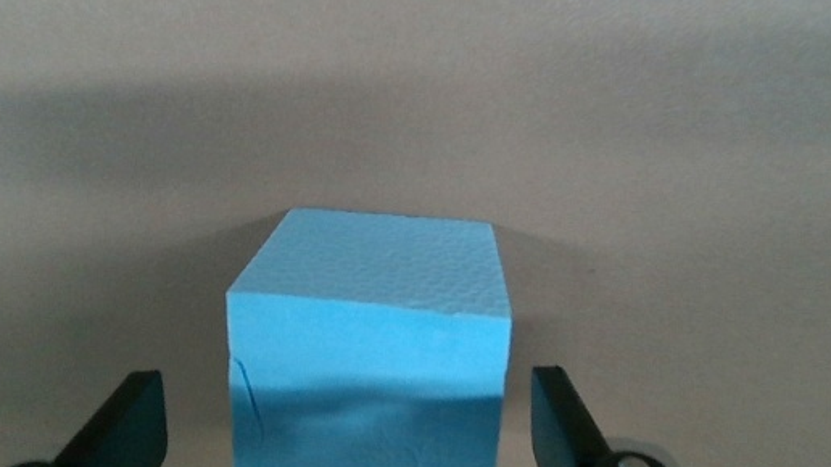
Quick one: fingertip distance to the block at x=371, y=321, in cm? Leave out the unit.
4.8
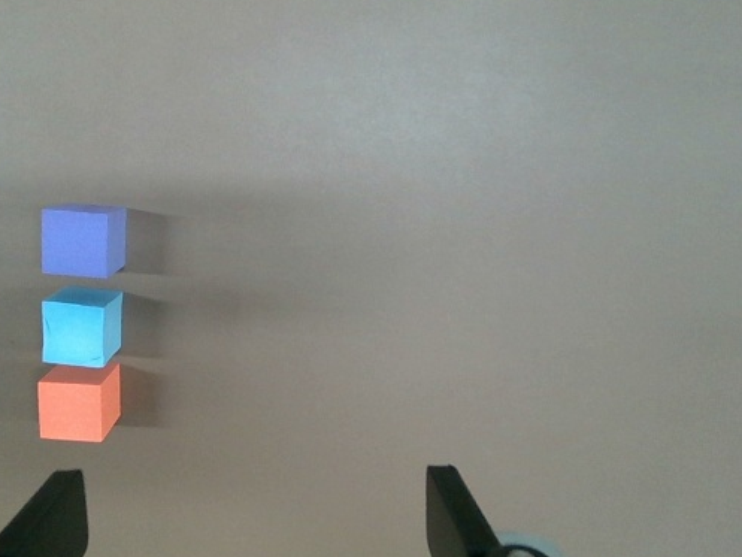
Quick one: fingertip distance to the orange block at x=79, y=399, in cm? Leave out the unit.
44.6
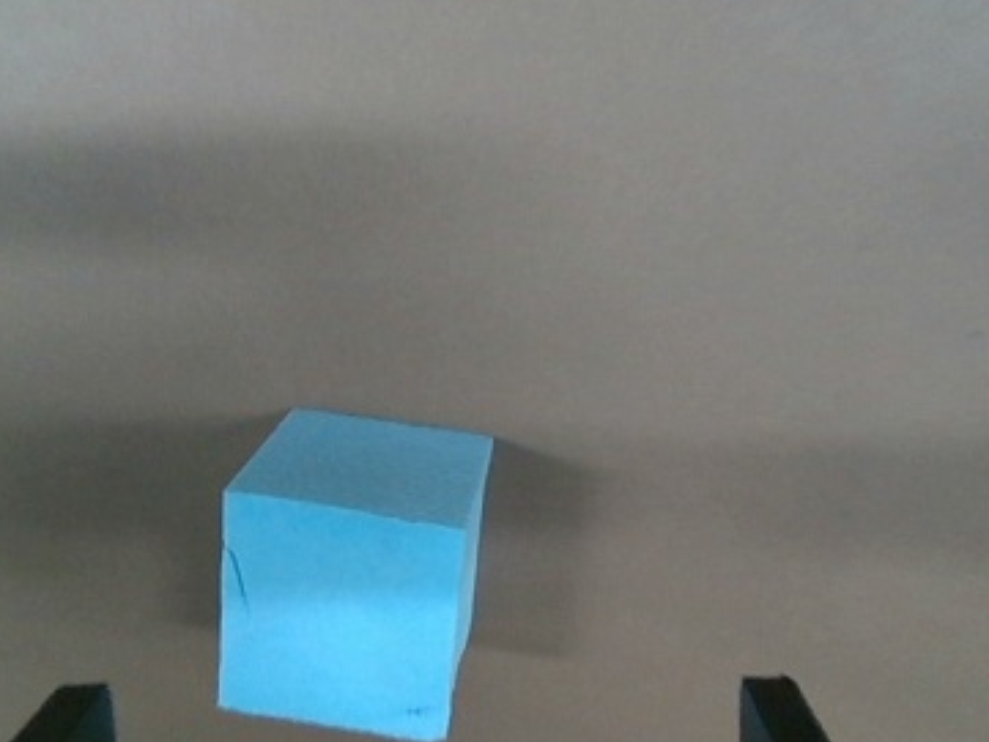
Quick one: fingertip distance to the blue block, in cm? Leave out the unit.
8.1
